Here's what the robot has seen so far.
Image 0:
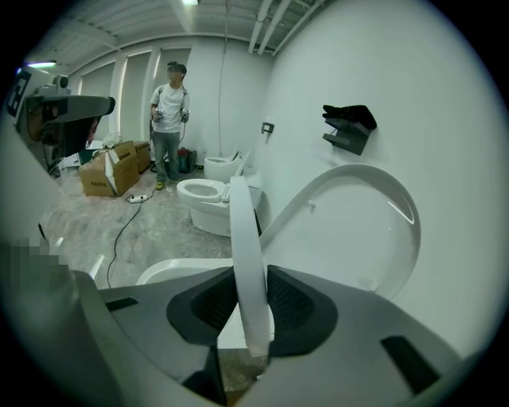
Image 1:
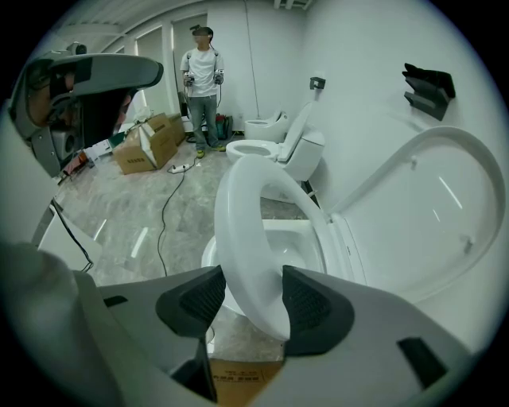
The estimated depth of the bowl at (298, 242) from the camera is 17.6 inches.
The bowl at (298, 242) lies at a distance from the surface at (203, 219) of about 30.5 inches.
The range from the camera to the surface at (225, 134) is 79.7 inches.
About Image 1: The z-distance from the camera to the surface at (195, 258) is 28.8 inches.
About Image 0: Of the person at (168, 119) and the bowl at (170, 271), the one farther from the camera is the person.
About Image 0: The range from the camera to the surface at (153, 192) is 55.4 inches.
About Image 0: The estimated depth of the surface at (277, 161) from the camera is 41.9 inches.
